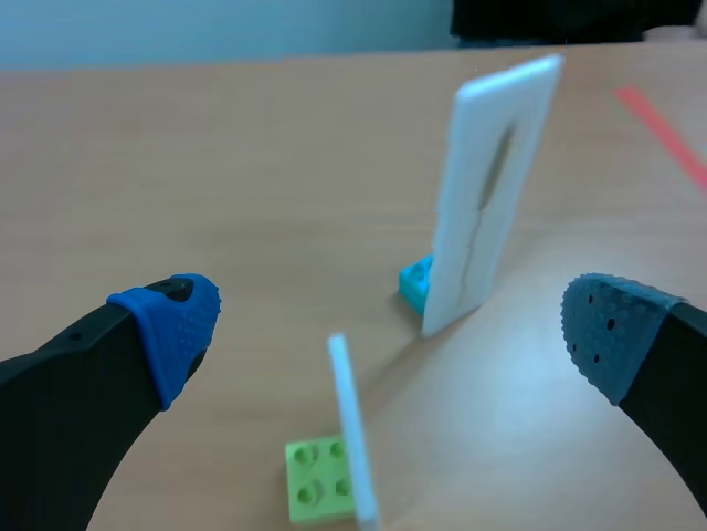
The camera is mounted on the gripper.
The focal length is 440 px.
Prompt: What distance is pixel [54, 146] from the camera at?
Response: 37.9 centimetres

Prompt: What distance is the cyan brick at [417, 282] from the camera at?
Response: 25.2 centimetres

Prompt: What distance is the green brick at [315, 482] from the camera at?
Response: 19.9 centimetres

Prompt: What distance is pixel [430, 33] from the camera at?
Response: 80.6 centimetres

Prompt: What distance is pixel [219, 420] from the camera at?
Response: 22.7 centimetres

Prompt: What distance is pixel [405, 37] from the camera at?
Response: 80.2 centimetres

